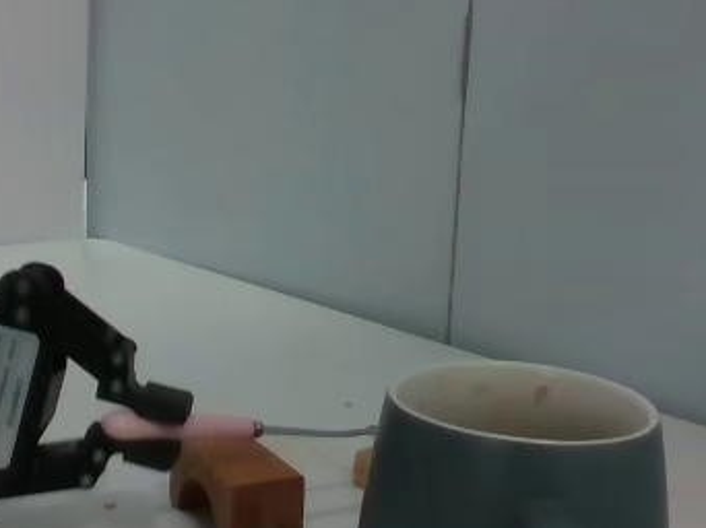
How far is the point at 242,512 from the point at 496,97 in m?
0.343

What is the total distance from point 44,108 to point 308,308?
0.965ft

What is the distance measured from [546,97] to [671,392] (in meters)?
0.170

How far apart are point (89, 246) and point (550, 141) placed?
0.445m

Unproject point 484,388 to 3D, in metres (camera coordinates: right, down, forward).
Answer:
(0.043, 0.041, 0.412)

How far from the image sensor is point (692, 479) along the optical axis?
0.572 metres

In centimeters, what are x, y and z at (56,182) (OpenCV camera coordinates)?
(-23.9, -6.6, 99.8)

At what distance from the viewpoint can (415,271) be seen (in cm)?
77.7

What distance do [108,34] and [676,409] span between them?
54.2 centimetres

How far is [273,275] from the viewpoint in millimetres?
876

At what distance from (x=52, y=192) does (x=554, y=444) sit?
0.732 meters

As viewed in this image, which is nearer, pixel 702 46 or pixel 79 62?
pixel 702 46

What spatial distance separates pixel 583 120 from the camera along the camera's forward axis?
26.46 inches

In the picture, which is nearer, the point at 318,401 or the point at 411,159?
the point at 318,401

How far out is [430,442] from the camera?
1.140 ft

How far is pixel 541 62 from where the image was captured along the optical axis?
68.5 centimetres

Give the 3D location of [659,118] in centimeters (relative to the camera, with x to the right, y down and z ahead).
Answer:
(15.4, -7.4, 63.8)

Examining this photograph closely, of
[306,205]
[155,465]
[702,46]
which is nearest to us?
[155,465]

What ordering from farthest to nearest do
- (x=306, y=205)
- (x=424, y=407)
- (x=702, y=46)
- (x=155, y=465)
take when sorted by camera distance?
(x=306, y=205) > (x=702, y=46) > (x=155, y=465) > (x=424, y=407)

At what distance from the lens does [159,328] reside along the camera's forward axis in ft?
2.522

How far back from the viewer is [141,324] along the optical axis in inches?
30.36

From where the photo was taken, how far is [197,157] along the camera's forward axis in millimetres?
918

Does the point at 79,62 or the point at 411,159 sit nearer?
the point at 411,159
